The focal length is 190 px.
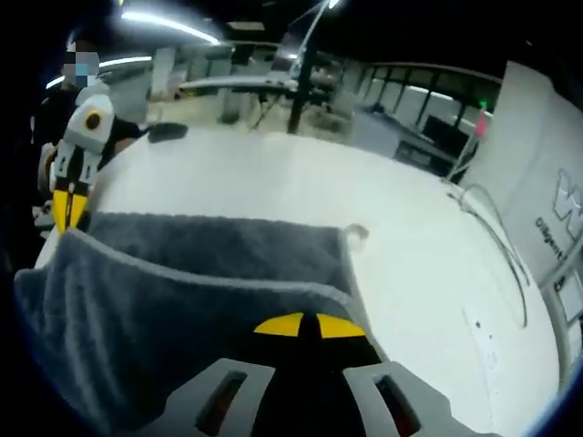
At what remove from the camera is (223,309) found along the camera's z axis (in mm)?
114

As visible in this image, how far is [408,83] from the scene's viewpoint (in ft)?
10.200

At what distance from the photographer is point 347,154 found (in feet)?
1.379

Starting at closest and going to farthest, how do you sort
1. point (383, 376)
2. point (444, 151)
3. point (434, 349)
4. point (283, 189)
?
point (383, 376), point (434, 349), point (283, 189), point (444, 151)

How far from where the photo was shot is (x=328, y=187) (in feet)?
0.902

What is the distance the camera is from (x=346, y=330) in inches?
3.48

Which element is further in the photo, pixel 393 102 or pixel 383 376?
pixel 393 102

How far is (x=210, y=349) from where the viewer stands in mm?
92

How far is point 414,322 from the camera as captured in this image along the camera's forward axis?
139mm

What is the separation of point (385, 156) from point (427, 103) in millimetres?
2651

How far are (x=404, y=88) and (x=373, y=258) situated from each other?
202.57 inches

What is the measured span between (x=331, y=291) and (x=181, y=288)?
0.375 ft

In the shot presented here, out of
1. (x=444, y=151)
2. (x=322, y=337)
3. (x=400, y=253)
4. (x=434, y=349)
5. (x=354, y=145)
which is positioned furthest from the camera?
(x=354, y=145)

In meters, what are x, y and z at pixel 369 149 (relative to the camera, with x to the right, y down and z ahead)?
(0.784, -0.908, 2.064)

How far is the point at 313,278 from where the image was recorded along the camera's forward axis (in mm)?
153

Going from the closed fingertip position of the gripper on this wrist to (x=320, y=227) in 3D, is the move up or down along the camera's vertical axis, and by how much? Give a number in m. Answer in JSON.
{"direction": "up", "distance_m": 0.055}

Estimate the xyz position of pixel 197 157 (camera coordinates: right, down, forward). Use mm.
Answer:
(-171, -111, 264)

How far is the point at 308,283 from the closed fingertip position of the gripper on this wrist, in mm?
23

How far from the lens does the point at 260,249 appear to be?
162 mm

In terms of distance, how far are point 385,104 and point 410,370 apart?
18.219 ft

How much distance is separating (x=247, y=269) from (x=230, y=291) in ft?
0.079

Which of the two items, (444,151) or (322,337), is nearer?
(322,337)

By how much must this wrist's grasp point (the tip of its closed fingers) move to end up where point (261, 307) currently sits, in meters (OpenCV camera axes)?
(-0.040, 0.001, -0.004)

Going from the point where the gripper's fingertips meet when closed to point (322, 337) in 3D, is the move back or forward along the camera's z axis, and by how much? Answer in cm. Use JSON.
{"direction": "back", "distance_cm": 4.6}

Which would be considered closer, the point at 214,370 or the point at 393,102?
the point at 214,370

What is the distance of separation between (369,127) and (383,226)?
2243mm

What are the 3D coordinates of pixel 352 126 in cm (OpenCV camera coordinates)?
(68.4, -137.7, 233.1)
